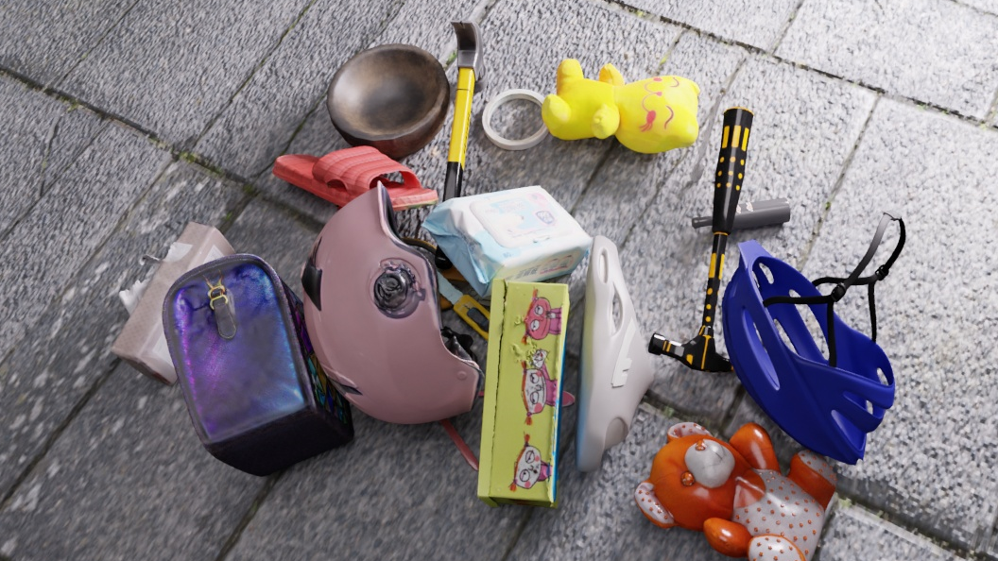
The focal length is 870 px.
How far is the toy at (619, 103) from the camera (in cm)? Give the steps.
Opposite edges: (542, 102), (699, 128)
Actual span across the line of sight: about 20.1 cm
Span in pixels = sqrt((699 - 542)^2 + (128 - 102)^2) = 159 px
Distance from the camera = focal length * actual span / span in pixels = 870 * 20.1 / 159 = 110.0 cm
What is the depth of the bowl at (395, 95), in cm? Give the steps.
Opposite edges: (326, 100), (450, 100)
Actual span across the line of sight: about 16.4 cm
Span in pixels = 450 - 326 = 124 px
Distance from the camera = focal length * actual span / span in pixels = 870 * 16.4 / 124 = 115.1 cm
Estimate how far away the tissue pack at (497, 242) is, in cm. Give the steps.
Opposite edges: (423, 224), (591, 240)
Actual span across the line of sight: about 19.4 cm
Span in pixels = sqrt((591 - 423)^2 + (240 - 224)^2) = 169 px
Distance from the camera = focal length * actual span / span in pixels = 870 * 19.4 / 169 = 99.9 cm
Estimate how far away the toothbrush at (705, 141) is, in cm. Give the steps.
Opposite edges: (716, 100), (695, 184)
Actual span across the line of sight: about 10.0 cm
Span in pixels = sqrt((716 - 695)^2 + (184 - 100)^2) = 87 px
Distance from the camera = focal length * actual span / span in pixels = 870 * 10.0 / 87 = 100.0 cm
